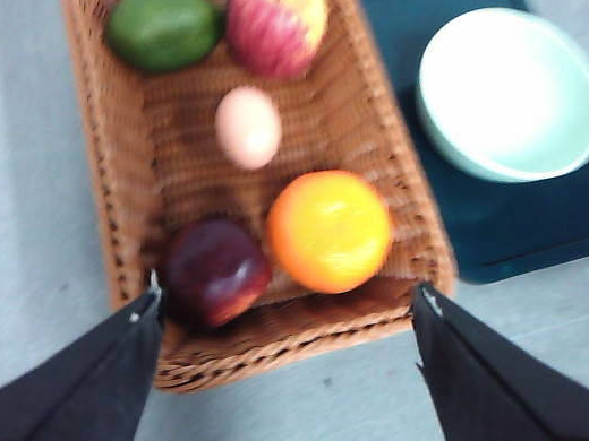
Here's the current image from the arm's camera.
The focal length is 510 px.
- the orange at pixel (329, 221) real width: 7.4 cm
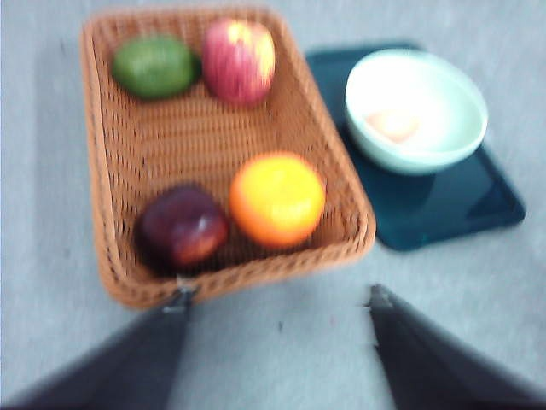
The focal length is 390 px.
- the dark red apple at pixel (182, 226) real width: 6.1 cm
